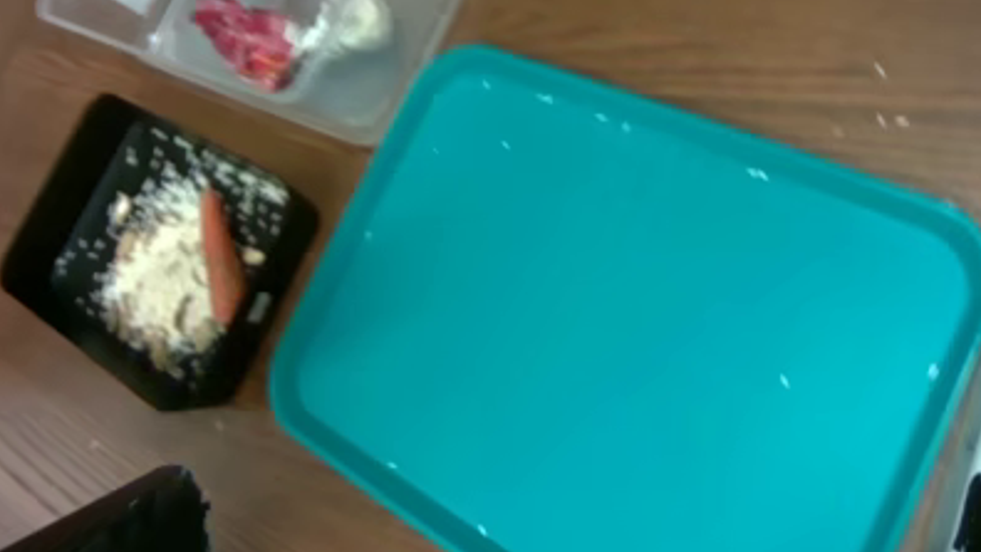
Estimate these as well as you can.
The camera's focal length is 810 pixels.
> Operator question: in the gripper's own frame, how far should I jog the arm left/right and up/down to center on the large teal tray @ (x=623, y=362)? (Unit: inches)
right by 1 in, down by 8 in
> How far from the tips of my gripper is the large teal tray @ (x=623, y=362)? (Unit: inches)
16 in
